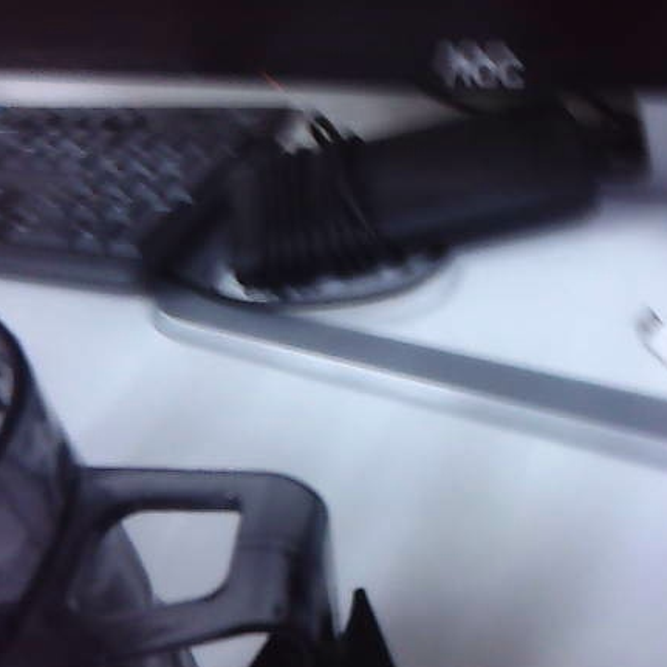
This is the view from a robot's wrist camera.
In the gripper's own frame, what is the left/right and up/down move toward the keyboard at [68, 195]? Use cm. 15.1 cm to the left and 3.8 cm down.
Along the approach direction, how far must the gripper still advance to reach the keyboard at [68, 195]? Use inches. Approx. 9.8 in.
